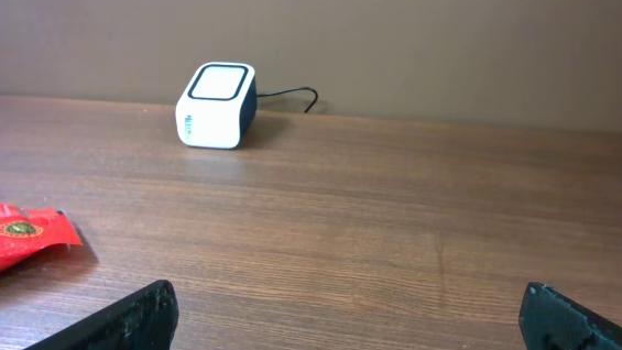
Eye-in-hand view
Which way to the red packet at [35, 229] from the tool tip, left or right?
Left.
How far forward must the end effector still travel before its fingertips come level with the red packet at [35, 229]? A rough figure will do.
18 centimeters.
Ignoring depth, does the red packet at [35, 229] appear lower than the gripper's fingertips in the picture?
No.
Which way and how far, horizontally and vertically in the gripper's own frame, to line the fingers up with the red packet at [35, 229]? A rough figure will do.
Left: 27 centimeters / down: 10 centimeters.
